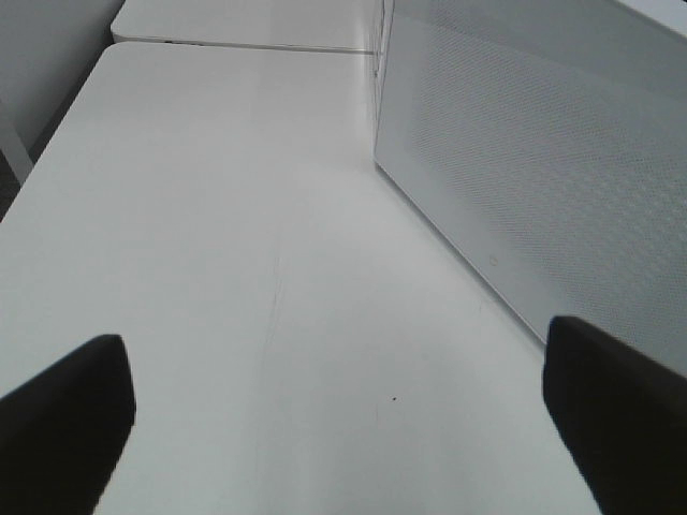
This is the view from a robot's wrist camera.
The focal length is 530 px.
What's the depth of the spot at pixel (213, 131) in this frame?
57.3 cm

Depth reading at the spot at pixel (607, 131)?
29.7 cm

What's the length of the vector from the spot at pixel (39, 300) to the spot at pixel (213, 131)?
24.5 cm

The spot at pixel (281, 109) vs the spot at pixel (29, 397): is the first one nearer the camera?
nope

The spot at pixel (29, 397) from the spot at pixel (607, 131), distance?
30.0 cm

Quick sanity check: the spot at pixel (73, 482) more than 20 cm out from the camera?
nope

